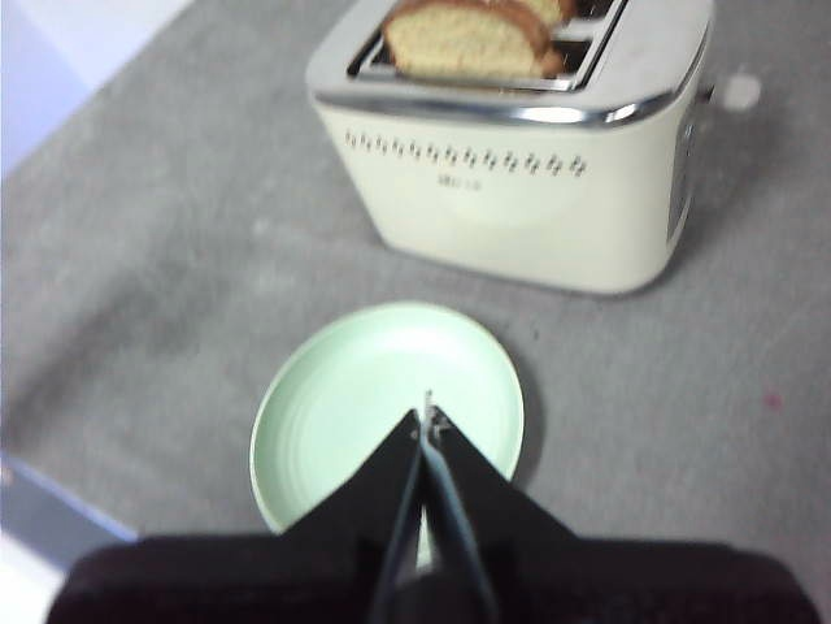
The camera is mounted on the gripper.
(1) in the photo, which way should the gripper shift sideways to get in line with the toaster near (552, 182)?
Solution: Right.
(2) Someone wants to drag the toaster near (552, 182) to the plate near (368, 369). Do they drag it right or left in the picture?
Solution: Left.
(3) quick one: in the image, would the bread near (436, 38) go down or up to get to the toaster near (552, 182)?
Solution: Down.
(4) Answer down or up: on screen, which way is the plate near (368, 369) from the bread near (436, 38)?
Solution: Down.
